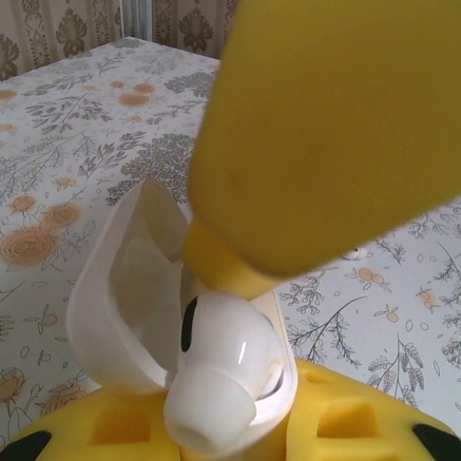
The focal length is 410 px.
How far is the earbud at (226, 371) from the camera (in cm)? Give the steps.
Actual span ≈ 2.1 cm
Opposite edges: (209, 453), (241, 300)
Apparent span = sqrt((241 - 209)^2 + (453 - 300)^2) = 156 px
Depth = focal length * actual span / apparent span = 410 * 2.1 / 156 = 5.5 cm
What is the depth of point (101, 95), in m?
0.538
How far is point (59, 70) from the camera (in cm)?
59.1
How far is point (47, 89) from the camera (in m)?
0.538
